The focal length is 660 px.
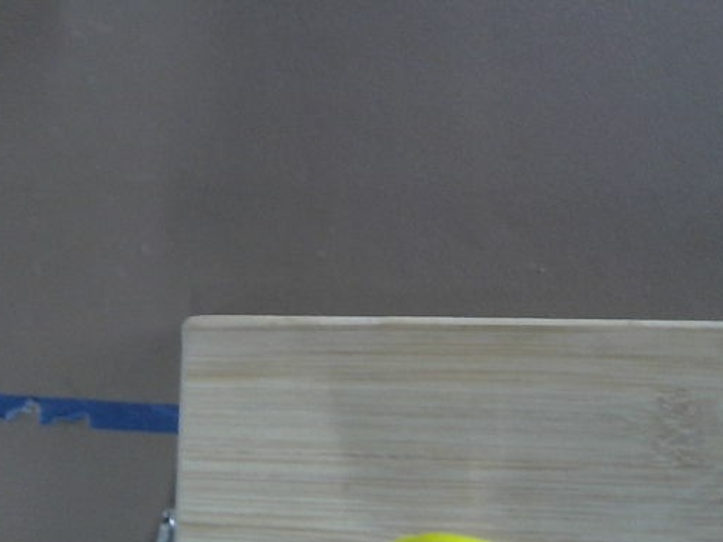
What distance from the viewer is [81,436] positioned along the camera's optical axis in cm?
25.0

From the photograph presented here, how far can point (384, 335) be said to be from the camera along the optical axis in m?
0.214

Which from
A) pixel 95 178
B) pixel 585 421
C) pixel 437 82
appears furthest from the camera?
pixel 95 178

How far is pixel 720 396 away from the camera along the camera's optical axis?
195mm

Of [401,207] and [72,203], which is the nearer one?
[401,207]

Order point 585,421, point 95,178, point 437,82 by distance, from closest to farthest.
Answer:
point 585,421, point 437,82, point 95,178

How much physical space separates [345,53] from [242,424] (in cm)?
13.3

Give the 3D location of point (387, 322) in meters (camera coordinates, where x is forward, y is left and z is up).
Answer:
(0.214, -0.008, -0.017)

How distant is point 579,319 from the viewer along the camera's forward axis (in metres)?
0.219

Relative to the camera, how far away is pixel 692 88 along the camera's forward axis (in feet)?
0.704

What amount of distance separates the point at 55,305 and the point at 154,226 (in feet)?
0.157

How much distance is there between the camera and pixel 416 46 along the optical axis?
0.233 m

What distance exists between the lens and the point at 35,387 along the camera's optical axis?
0.833 feet

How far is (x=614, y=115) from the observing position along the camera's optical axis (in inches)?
8.64

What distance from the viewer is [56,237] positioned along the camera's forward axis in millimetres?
255

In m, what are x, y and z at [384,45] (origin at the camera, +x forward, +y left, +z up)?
(0.235, -0.008, 0.081)

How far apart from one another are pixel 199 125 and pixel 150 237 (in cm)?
4.5

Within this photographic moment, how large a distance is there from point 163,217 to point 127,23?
0.250 feet

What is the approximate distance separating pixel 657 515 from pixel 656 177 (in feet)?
0.349

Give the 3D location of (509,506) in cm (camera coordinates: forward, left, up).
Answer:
(20.5, -4.5, -7.2)

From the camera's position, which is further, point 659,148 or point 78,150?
point 78,150

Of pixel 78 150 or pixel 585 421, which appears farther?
pixel 78 150

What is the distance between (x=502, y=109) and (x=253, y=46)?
0.309 feet
